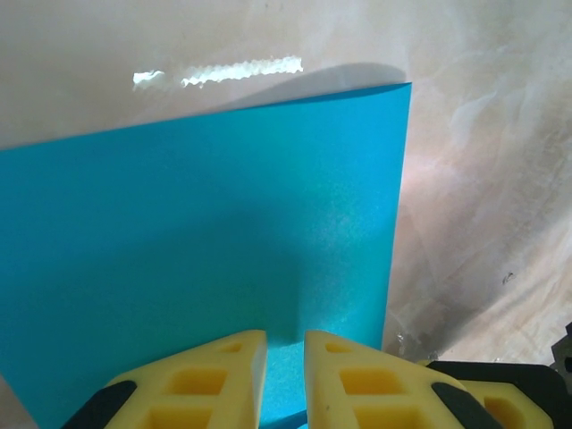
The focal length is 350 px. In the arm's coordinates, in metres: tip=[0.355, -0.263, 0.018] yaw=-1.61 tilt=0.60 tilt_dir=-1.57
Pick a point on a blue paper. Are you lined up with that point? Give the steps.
Blue paper: pixel (162, 239)
Going straight down, the gripper lands at: (279, 342)
Gap right in the picture ~ -0.026 m
Gap up in the picture ~ 0.040 m
Picture right, in the arm's axes = (cos(yaw), sin(yaw)) = (cos(-1.61), sin(-1.61)) = (-0.039, -0.999)
Picture up, in the arm's axes = (-sin(yaw), cos(yaw)) = (0.999, -0.039)
Move = gap right * picture right + gap up * picture up = -0.026 * (-0.039, -0.999) + 0.040 * (0.999, -0.039) = (0.041, 0.024) m
New position = tip + move = (0.355, -0.263) + (0.041, 0.024) = (0.396, -0.239) m
Length of the move = sqrt(0.041**2 + 0.024**2) = 0.048 m
Lined up (within 0.02 m)? 0.048 >= 0.02, so no
